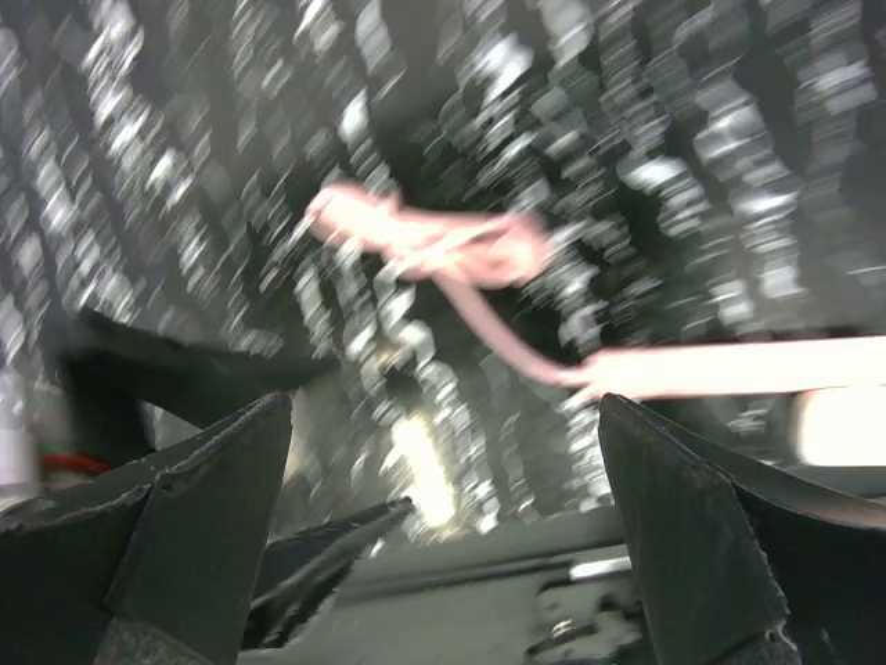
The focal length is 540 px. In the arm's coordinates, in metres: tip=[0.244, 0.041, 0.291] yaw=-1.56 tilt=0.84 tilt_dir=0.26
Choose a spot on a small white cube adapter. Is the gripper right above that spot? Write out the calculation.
Small white cube adapter: pixel (838, 423)
Where the gripper would land: (546, 339)
Gap right in the picture ≈ 0.197 m
Gap up in the picture ≈ -0.054 m
Picture right, in the arm's axes = (cos(yaw), sin(yaw)) = (cos(-1.56), sin(-1.56)) = (0.011, -1.000)
Picture up, in the arm's axes = (-sin(yaw), cos(yaw)) = (1.000, 0.011)
Move = gap right × picture right + gap up × picture up = 0.197 × (0.011, -1.000) + (-0.054) × (1.000, 0.011) = (-0.052, -0.198) m
Goal = tip + move = (0.244, 0.041) + (-0.052, -0.198) = (0.192, -0.157) m
Distance to move = √((-0.052)² + (-0.198)²) = 0.205 m
Lined up (within 0.02 m)? 0.205 ≥ 0.02, so no
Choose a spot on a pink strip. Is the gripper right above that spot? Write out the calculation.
Pink strip: pixel (472, 252)
Where the gripper would land: (546, 339)
Gap right in the picture ≈ -0.057 m
Gap up in the picture ≈ 0.070 m
Picture right, in the arm's axes = (cos(yaw), sin(yaw)) = (cos(-1.56), sin(-1.56)) = (0.011, -1.000)
Picture up, in the arm's axes = (-sin(yaw), cos(yaw)) = (1.000, 0.011)
Move = gap right × picture right + gap up × picture up = -0.057 × (0.011, -1.000) + 0.070 × (1.000, 0.011) = (0.069, 0.058) m
Goal = tip + move = (0.244, 0.041) + (0.069, 0.058) = (0.313, 0.099) m
Distance to move = √(0.069² + 0.058²) = 0.090 m
Lined up (within 0.02 m)? 0.090 ≥ 0.02, so no
